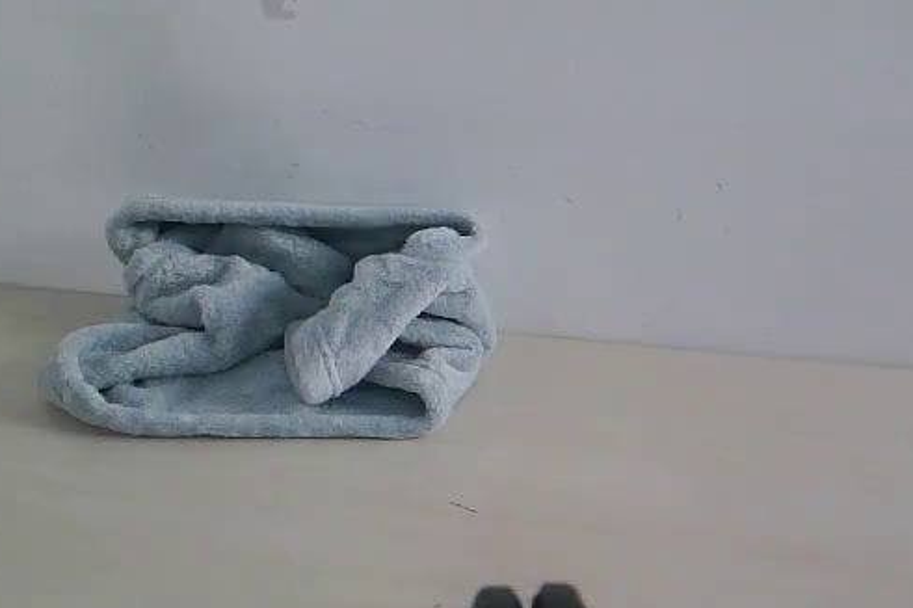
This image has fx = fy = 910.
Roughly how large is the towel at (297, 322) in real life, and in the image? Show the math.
Actual size ≈ 25.4 cm
Endpoints: (124, 315), (494, 331)
Apparent size = √((494 − 124)² + (331 − 315)²) = 370 px
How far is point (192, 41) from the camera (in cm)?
63.7
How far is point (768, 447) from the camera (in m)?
0.543
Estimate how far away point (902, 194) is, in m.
0.596
